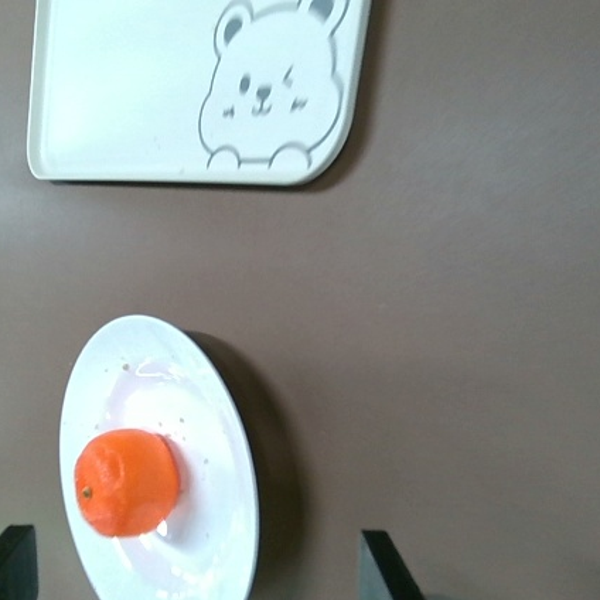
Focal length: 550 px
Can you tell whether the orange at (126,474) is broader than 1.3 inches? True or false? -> True.
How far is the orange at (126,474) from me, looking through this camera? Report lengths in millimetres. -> 349 millimetres or so.
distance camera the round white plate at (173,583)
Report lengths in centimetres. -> That's 38.0 centimetres.
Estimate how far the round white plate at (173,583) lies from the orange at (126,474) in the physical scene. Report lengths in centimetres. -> 9.3 centimetres
